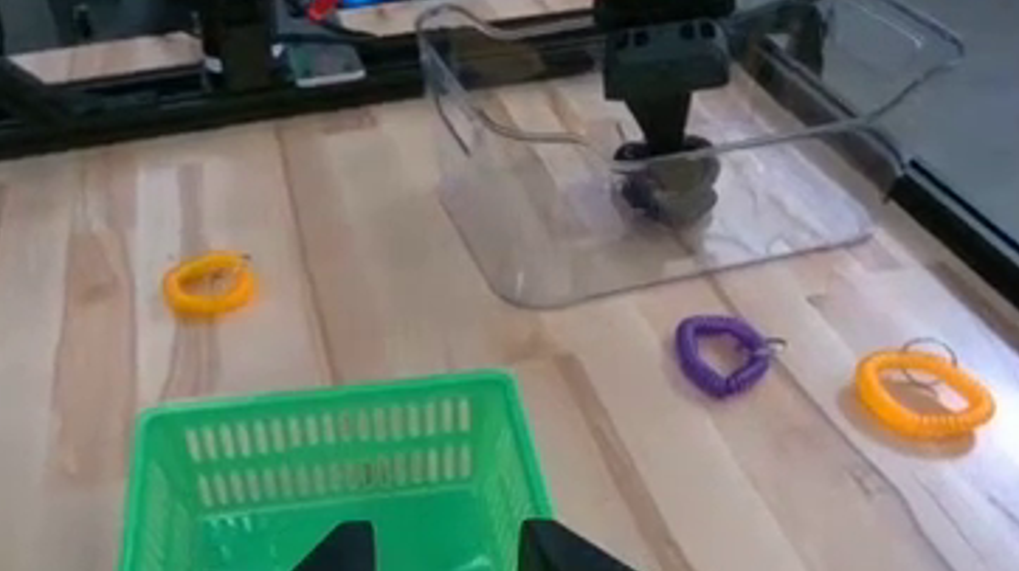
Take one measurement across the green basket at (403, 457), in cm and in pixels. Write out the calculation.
True size ≈ 15.0 cm
Edge pixels: (121, 556), (547, 512)
Size in pixels = √((547 − 121)² + (556 − 512)²) = 428 px
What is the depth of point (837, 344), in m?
0.456
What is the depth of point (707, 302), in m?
0.487
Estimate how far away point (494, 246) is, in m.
0.498
